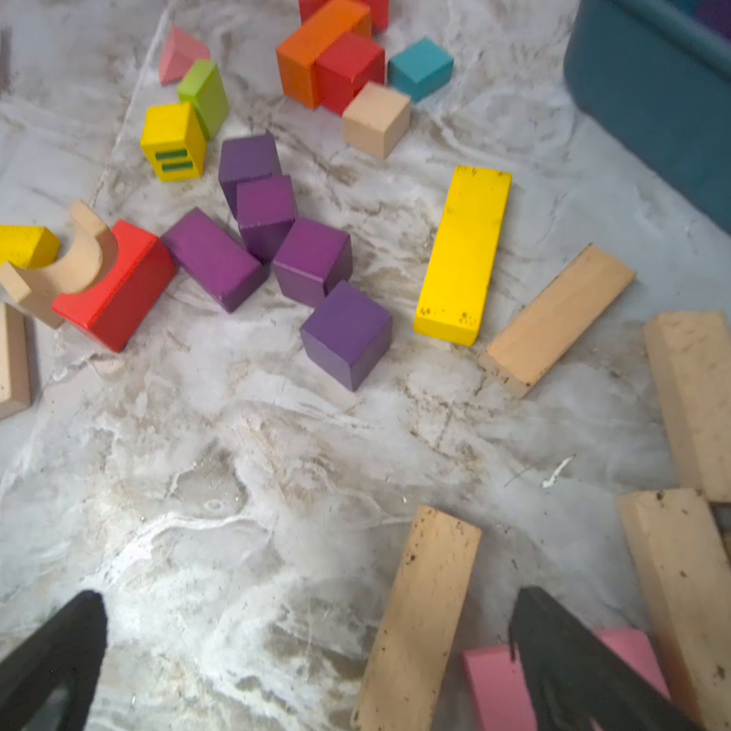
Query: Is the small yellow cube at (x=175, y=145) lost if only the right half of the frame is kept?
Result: yes
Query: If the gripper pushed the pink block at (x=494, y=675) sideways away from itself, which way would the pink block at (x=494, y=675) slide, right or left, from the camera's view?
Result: right
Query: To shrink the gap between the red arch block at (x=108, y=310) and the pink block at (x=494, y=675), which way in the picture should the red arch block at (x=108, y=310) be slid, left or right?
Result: right
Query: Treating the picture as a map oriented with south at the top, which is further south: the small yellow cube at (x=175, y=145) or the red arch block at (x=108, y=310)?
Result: the small yellow cube
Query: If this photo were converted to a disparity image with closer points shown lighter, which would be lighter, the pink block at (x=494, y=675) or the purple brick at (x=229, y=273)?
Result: the pink block
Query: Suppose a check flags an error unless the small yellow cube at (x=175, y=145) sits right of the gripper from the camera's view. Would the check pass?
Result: no
